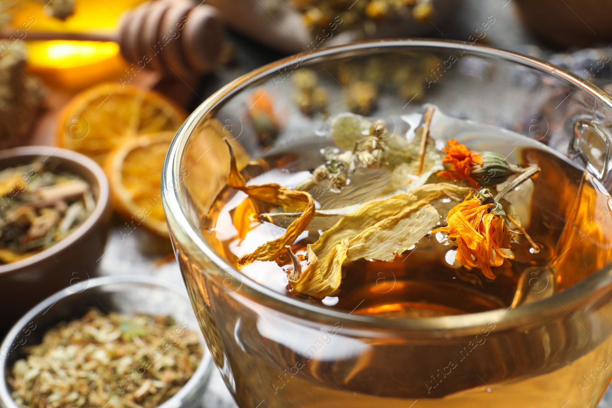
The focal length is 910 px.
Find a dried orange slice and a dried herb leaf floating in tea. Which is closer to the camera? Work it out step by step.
Dried orange slice: at (114, 119), depth ≈ 40.6 cm
Dried herb leaf floating in tea: at (371, 235), depth ≈ 18.2 cm
Comparison: 18.2 < 40.6
Closer to the camera: dried herb leaf floating in tea
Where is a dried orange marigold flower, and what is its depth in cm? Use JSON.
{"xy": [479, 235], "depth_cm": 17.6}
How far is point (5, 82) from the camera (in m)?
0.390
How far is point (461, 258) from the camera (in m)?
0.179
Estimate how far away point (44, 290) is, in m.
0.317
